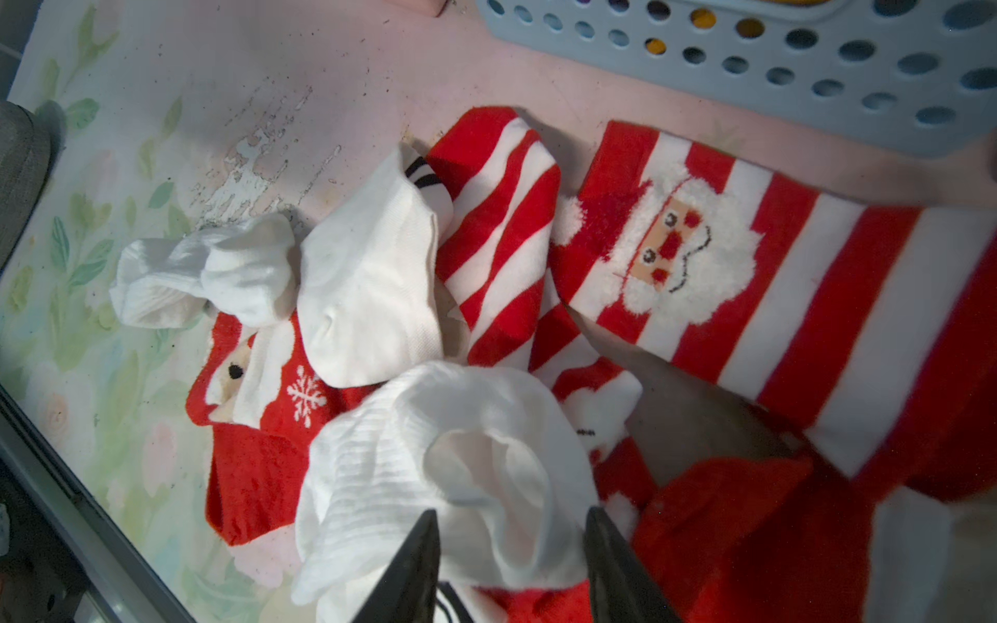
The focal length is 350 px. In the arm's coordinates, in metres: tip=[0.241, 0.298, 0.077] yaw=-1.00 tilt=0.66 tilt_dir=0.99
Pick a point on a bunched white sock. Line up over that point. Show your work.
Bunched white sock: at (432, 458)
Spot straight below the gripper: (504, 522)
Gap right in the image: about -0.020 m
Gap up in the image: about 0.015 m
Image right, in the arm's axes = (cos(yaw), sin(yaw)) = (cos(-1.00), sin(-1.00)) = (0.540, -0.841)
Image up, in the arm's axes = (-sin(yaw), cos(yaw)) = (0.841, 0.540)
Move = gap right * image right + gap up * image up = -0.020 * (0.540, -0.841) + 0.015 * (0.841, 0.540) = (0.002, 0.025) m
Target = tip + move = (0.241, 0.298) + (0.002, 0.025) = (0.243, 0.323) m
Distance to move = sqrt(0.002^2 + 0.025^2) = 0.025 m
Lined up before moving (within 0.02 m)? 0.025 >= 0.02, so no
